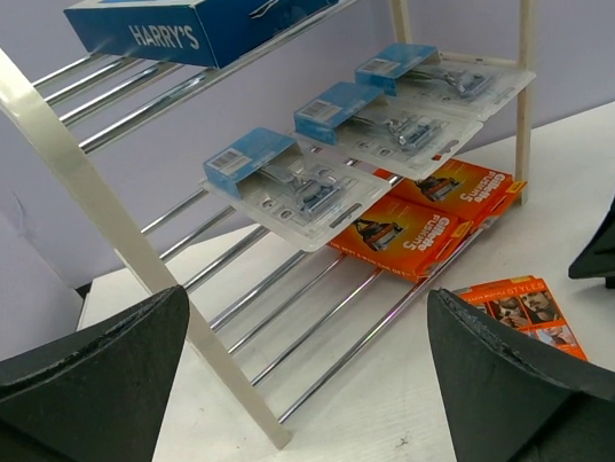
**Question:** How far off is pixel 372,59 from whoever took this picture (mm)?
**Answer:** 563 millimetres or so.

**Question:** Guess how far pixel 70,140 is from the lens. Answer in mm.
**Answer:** I'd estimate 222 millimetres.

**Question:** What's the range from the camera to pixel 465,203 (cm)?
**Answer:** I'd say 55.7 centimetres.

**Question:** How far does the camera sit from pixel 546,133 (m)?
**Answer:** 0.700 metres from the camera.

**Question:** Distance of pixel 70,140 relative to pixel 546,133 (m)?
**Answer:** About 0.697 metres.

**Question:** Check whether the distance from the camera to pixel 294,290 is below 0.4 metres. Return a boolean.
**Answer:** False

